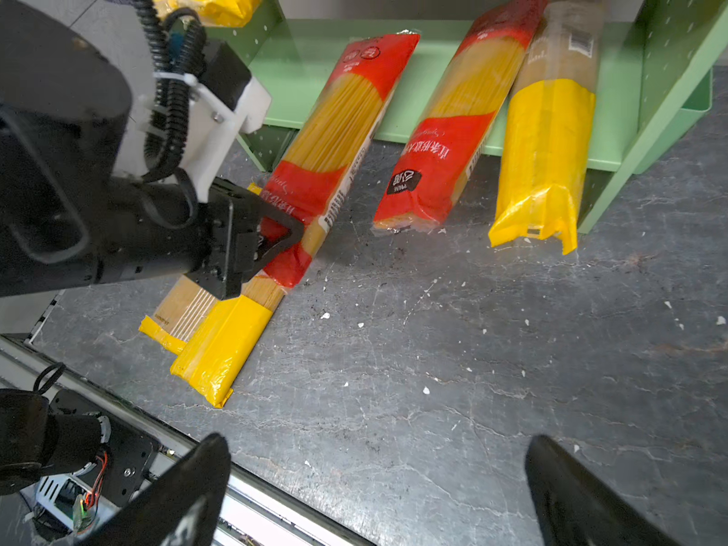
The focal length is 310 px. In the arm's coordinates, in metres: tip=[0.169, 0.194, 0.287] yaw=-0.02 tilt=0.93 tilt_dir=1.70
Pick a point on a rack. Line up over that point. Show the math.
Rack: pixel (660, 53)
Spot straight below the gripper: (429, 437)
Offset right in the picture ~ 0.235 m
Offset up in the picture ~ 0.299 m
Picture right, in the arm's axes = (cos(yaw), sin(yaw)) = (cos(-0.02), sin(-0.02)) = (1.000, -0.020)
Picture up, in the arm's axes = (-sin(yaw), cos(yaw)) = (0.020, 1.000)
Move = offset right * picture right + offset up * picture up = 0.235 * (1.000, -0.020) + 0.299 * (0.020, 1.000) = (0.241, 0.294) m
New position = tip + move = (0.169, 0.194) + (0.241, 0.294) = (0.410, 0.488) m
Distance to move = sqrt(0.241**2 + 0.294**2) = 0.380 m
Lined up already (within 0.02 m)? 0.380 >= 0.02, so no
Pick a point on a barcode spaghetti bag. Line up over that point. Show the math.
Barcode spaghetti bag: pixel (439, 156)
Spot straight below the gripper: (429, 437)
Offset right in the picture ~ 0.029 m
Offset up in the picture ~ 0.214 m
Picture right, in the arm's axes = (cos(yaw), sin(yaw)) = (cos(-0.02), sin(-0.02)) = (1.000, -0.020)
Picture up, in the arm's axes = (-sin(yaw), cos(yaw)) = (0.020, 1.000)
Move = offset right * picture right + offset up * picture up = 0.029 * (1.000, -0.020) + 0.214 * (0.020, 1.000) = (0.033, 0.213) m
New position = tip + move = (0.169, 0.194) + (0.033, 0.213) = (0.202, 0.407) m
Distance to move = sqrt(0.033**2 + 0.213**2) = 0.216 m
Lined up already (within 0.02 m)? 0.216 >= 0.02, so no
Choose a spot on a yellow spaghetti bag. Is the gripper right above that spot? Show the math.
Yellow spaghetti bag: pixel (551, 112)
Spot straight below the gripper: (429, 437)
Offset right in the picture ~ 0.130 m
Offset up in the picture ~ 0.246 m
Picture right, in the arm's axes = (cos(yaw), sin(yaw)) = (cos(-0.02), sin(-0.02)) = (1.000, -0.020)
Picture up, in the arm's axes = (-sin(yaw), cos(yaw)) = (0.020, 1.000)
Move = offset right * picture right + offset up * picture up = 0.130 * (1.000, -0.020) + 0.246 * (0.020, 1.000) = (0.135, 0.243) m
New position = tip + move = (0.169, 0.194) + (0.135, 0.243) = (0.304, 0.437) m
Distance to move = sqrt(0.135**2 + 0.243**2) = 0.278 m
Lined up (within 0.02 m)? 0.278 >= 0.02, so no
